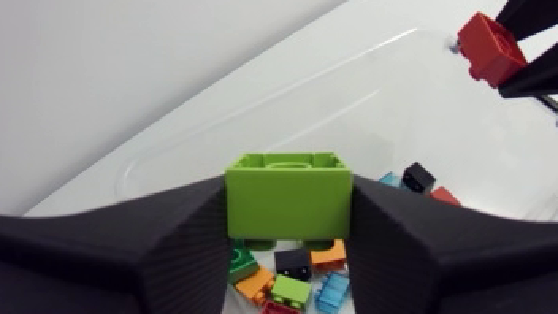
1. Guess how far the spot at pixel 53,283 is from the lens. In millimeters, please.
approximately 41 millimeters
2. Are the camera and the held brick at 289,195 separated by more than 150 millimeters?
no
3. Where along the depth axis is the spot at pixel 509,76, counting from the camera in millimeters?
approximately 154 millimeters
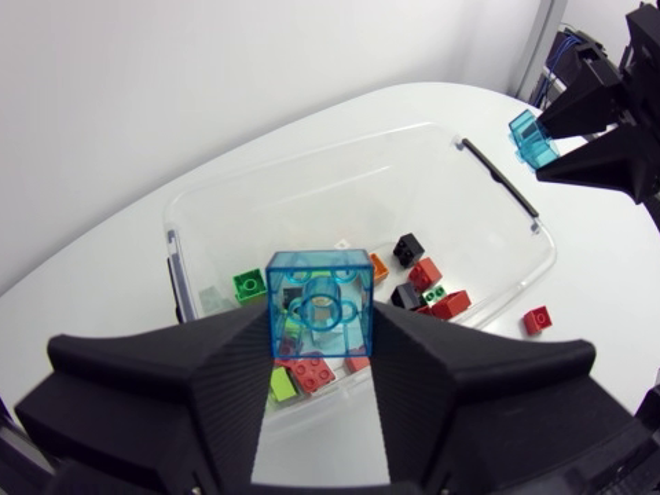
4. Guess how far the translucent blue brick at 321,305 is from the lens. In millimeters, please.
approximately 87 millimeters
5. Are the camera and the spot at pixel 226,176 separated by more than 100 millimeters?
yes
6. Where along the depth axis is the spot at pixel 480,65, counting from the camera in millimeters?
approximately 925 millimeters
